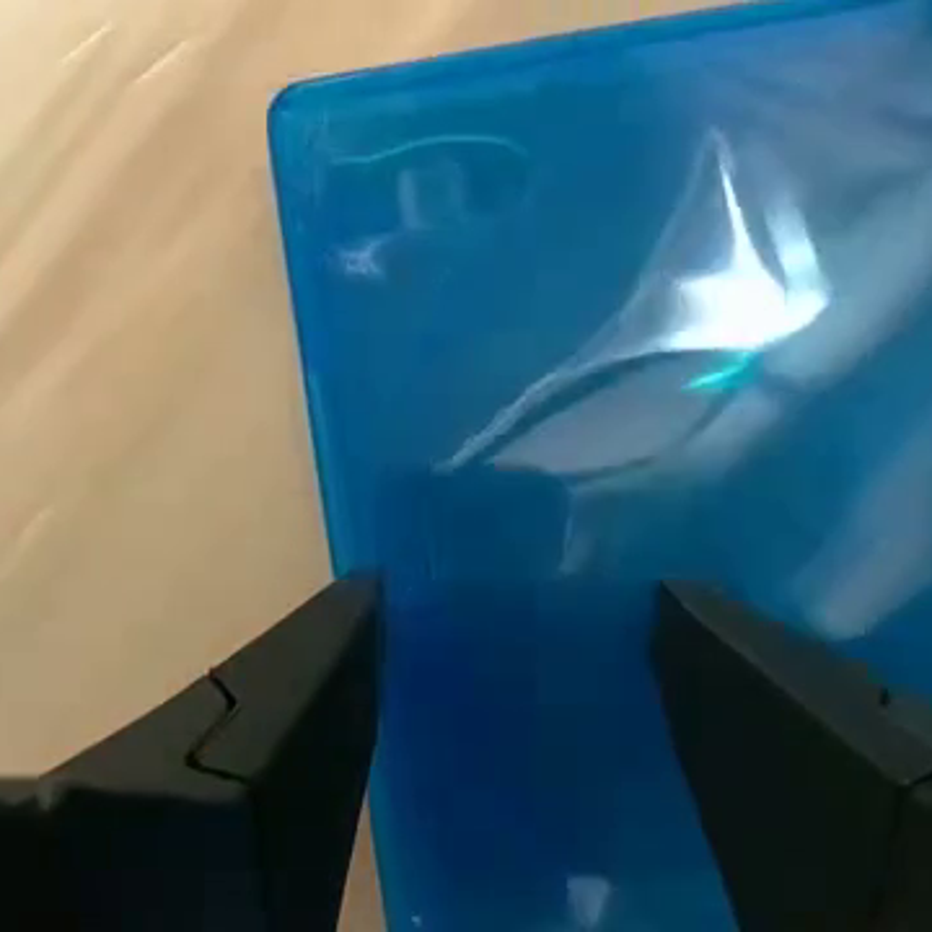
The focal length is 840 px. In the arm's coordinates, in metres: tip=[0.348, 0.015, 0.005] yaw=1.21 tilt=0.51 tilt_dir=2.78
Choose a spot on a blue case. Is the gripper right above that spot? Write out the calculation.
Blue case: pixel (790, 288)
Where the gripper would land: (534, 619)
Offset right in the image: about 0.036 m
Offset up in the image: about 0.044 m
Image right, in the arm's axes = (cos(yaw), sin(yaw)) = (cos(1.21), sin(1.21)) = (0.353, 0.936)
Image up, in the arm's axes = (-sin(yaw), cos(yaw)) = (-0.936, 0.353)
Move = offset right * image right + offset up * image up = 0.036 * (0.353, 0.936) + 0.044 * (-0.936, 0.353) = (-0.028, 0.049) m
Goal = tip + move = (0.348, 0.015) + (-0.028, 0.049) = (0.320, 0.064) m
Length of the move = sqrt((-0.028)^2 + 0.049^2) = 0.056 m
Lined up (within 0.02 m)? 0.056 >= 0.02, so no
